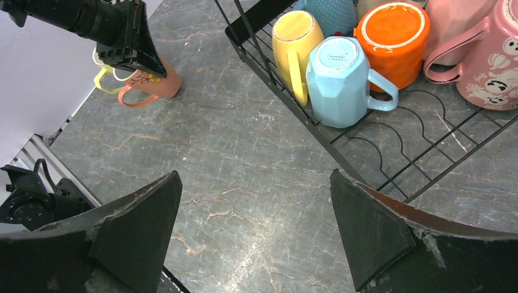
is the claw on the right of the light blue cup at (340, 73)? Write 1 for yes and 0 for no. 0
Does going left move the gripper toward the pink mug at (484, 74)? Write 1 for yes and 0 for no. 0
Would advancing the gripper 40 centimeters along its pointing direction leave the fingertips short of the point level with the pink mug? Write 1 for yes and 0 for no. 0
